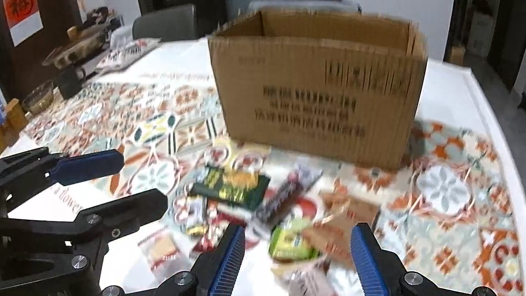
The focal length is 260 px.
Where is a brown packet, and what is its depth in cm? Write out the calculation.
Pixel: (327, 234)
Endpoints: (326, 254), (351, 195)
Span in the image = √((351 - 326)² + (254 - 195)²) = 64 px
True span ≈ 5.7 cm
Distance from the camera = focal length · true span / span in the image = 260 · 5.7 / 64 = 23.2 cm
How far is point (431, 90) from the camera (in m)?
0.452
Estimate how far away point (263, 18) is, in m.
0.353
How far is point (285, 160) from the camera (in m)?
0.327
